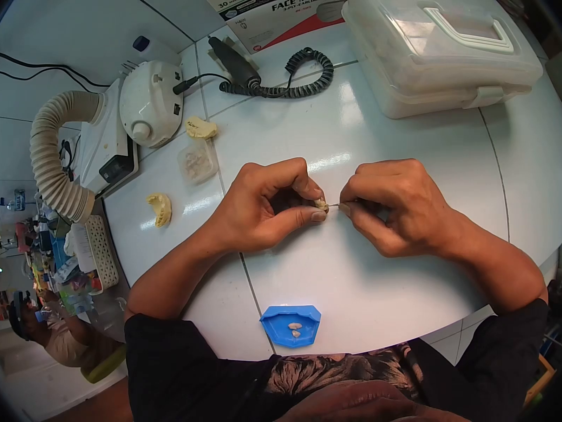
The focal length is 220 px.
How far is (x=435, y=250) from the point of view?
0.553 ft

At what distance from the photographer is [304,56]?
0.24m

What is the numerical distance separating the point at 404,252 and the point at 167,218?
0.33 m

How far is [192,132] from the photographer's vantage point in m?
0.28

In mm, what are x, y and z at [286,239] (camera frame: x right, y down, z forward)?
(7, 36, 271)

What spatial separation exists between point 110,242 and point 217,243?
385mm

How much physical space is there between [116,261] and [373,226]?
0.54m

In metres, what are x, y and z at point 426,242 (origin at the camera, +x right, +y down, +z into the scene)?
(0.134, 0.030, 0.165)

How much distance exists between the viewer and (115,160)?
284mm

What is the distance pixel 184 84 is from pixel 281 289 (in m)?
0.34

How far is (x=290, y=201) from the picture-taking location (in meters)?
0.25

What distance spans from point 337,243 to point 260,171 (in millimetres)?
130

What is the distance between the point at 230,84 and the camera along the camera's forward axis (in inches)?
10.64

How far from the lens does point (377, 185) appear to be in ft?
0.56

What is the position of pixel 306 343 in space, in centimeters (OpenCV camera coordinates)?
(3.6, 18.6, 26.0)

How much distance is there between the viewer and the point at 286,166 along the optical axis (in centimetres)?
19.4

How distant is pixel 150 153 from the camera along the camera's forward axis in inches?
13.07
